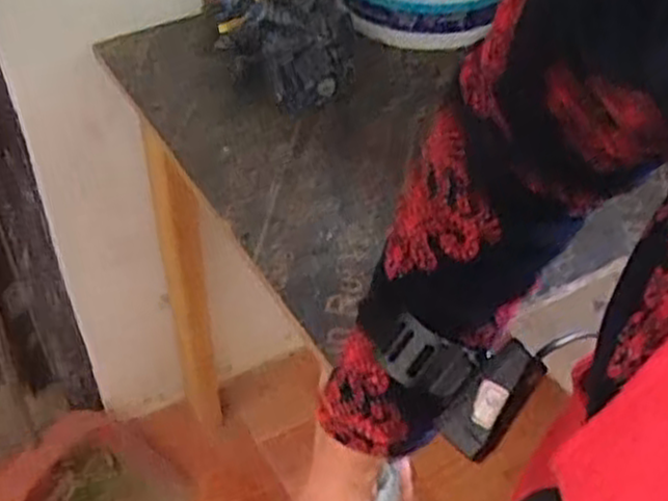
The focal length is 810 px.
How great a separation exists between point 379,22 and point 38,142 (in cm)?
47.7

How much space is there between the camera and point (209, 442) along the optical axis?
1.354 meters

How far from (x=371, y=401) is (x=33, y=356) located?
111.8 centimetres

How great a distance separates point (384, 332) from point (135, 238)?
939 mm

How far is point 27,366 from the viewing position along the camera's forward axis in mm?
1455

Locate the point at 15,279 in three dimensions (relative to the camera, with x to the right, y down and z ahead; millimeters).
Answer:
(-509, 45, 1266)

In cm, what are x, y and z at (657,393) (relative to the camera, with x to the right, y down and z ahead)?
(8.9, 4.0, 22.9)

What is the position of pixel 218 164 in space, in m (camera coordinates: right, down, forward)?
(-0.117, -0.087, 0.821)

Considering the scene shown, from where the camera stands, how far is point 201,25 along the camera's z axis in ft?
3.394

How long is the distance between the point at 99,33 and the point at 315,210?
1.314 ft

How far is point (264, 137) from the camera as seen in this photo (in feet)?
2.861

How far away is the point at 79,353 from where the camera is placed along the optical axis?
1428 mm

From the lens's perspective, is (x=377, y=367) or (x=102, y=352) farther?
(x=102, y=352)

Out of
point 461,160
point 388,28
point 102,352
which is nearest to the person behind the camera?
point 461,160

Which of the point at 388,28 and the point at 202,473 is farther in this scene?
the point at 202,473

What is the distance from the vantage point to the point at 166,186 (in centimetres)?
108.3

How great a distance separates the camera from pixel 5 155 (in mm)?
1085

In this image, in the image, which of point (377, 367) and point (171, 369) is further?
point (171, 369)

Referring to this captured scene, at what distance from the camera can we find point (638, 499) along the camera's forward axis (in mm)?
241

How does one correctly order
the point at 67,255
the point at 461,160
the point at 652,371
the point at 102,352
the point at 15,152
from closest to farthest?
the point at 652,371 < the point at 461,160 < the point at 15,152 < the point at 67,255 < the point at 102,352

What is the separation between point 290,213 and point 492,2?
15.19 inches

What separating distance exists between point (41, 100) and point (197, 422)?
605 mm

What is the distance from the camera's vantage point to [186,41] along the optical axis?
1.030 meters
